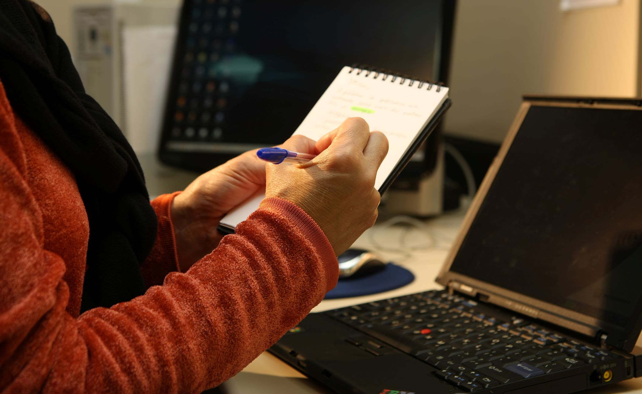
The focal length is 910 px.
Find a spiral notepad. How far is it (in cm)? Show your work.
Location: (381, 115)
Edge pixels: (221, 221), (439, 84)
Span in pixels = √((439 - 221)² + (221 - 84)²) = 257 px
Actual span ≈ 22.9 cm
Depth = focal length × actual span / span in pixels = 910 × 22.9 / 257 = 81.1 cm
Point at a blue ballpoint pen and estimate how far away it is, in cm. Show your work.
Location: (282, 156)
Edge pixels: (256, 153), (316, 157)
Span in pixels = √((316 - 256)² + (157 - 153)²) = 60 px
Actual span ≈ 4.6 cm
Depth = focal length × actual span / span in pixels = 910 × 4.6 / 60 = 69.8 cm
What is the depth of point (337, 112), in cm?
82.4
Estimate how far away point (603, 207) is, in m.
0.80
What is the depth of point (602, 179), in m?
0.81
